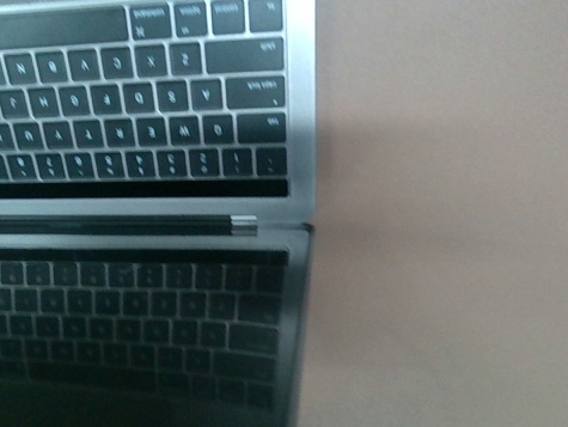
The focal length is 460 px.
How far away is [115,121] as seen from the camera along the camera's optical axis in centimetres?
25.3

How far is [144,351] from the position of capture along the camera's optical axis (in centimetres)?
16.1

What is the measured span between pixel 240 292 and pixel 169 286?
0.034m

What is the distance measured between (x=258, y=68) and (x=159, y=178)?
0.274 ft

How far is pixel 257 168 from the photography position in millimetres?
255

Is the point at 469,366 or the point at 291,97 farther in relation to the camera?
the point at 469,366

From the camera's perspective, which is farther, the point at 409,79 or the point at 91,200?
the point at 91,200

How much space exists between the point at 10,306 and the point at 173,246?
88 millimetres

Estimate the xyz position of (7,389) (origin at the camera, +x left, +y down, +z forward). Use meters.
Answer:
(0.086, 0.055, 0.136)

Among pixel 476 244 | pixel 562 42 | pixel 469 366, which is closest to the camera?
pixel 562 42

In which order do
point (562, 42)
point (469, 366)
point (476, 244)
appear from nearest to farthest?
point (562, 42)
point (476, 244)
point (469, 366)

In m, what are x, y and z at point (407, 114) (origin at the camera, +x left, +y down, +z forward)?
(-0.064, -0.052, 0.248)

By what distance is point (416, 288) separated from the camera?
282 mm

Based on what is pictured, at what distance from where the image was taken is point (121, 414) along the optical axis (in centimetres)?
12.6

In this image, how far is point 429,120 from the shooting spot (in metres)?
0.248

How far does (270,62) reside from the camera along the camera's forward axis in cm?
23.6

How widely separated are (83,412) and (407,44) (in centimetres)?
21.4

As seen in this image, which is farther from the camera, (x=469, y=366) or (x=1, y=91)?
(x=469, y=366)

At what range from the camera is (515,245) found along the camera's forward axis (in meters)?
0.268

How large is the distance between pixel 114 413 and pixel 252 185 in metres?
0.154

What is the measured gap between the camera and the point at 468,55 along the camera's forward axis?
0.777ft

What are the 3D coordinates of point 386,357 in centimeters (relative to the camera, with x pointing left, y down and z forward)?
(-6.6, 9.3, 30.0)

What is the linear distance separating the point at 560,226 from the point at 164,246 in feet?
0.716
